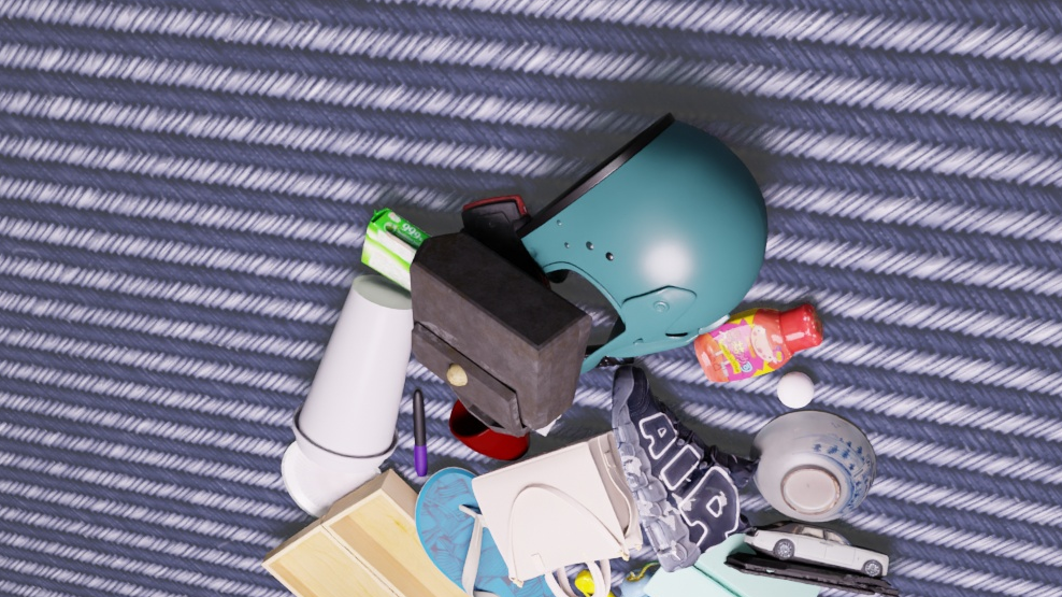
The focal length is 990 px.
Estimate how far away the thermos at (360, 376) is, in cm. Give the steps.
Edges: (403, 288), (334, 453)
Actual size across the view ≈ 21.4 cm
Size in pixels = √((403 − 334)² + (453 − 288)²) = 179 px
Depth = focal length × actual size / size in pixels = 990 × 21.4 / 179 = 118.4 cm
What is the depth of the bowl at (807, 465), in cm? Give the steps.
Edges: (754, 474), (875, 473)
Actual size across the view ≈ 14.0 cm
Size in pixels = √((875 − 754)² + (474 − 473)²) = 121 px
Depth = focal length × actual size / size in pixels = 990 × 14.0 / 121 = 114.5 cm
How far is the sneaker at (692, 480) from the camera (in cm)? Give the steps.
Edges: (627, 364), (690, 566)
Actual size across the view ≈ 24.4 cm
Size in pixels = √((690 − 627)² + (566 − 364)²) = 212 px
Depth = focal length × actual size / size in pixels = 990 × 24.4 / 212 = 113.9 cm
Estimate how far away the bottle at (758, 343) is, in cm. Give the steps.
Edges: (699, 364), (819, 317)
Actual size across the view ≈ 14.0 cm
Size in pixels = √((819 − 699)² + (364 − 317)²) = 129 px
Depth = focal length × actual size / size in pixels = 990 × 14.0 / 129 = 107.4 cm
